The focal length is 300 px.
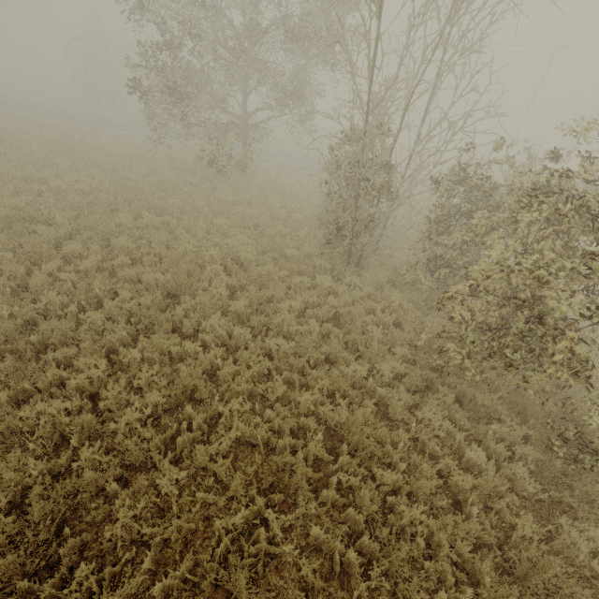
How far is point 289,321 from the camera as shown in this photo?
23.6 feet

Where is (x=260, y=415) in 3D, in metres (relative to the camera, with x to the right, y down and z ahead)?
(-0.72, 2.13, 5.52)

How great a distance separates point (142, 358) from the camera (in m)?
6.14

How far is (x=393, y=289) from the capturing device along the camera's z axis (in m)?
9.44

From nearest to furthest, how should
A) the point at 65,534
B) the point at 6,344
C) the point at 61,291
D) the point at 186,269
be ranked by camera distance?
1. the point at 65,534
2. the point at 6,344
3. the point at 61,291
4. the point at 186,269

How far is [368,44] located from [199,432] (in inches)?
336

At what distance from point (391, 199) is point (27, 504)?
33.7ft

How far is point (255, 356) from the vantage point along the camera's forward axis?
6.02m

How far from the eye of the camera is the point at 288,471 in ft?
14.7

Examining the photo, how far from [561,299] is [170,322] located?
7.07m

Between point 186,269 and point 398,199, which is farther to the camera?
point 398,199

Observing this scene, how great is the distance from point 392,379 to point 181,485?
4.62m

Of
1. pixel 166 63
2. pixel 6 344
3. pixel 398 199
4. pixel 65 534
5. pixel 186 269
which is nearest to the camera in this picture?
pixel 65 534

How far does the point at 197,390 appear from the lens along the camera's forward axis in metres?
5.73

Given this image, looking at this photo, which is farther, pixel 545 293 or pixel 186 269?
pixel 186 269

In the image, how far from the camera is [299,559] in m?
3.90

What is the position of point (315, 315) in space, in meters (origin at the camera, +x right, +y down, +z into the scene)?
(0.44, 0.44, 8.05)

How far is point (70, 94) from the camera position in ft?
114

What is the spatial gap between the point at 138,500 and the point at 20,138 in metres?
21.7

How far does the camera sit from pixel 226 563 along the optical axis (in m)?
3.75

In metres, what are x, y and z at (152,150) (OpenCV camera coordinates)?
(-9.62, -9.74, 19.55)

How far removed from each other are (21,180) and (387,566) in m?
17.2

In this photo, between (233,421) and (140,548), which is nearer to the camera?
(140,548)
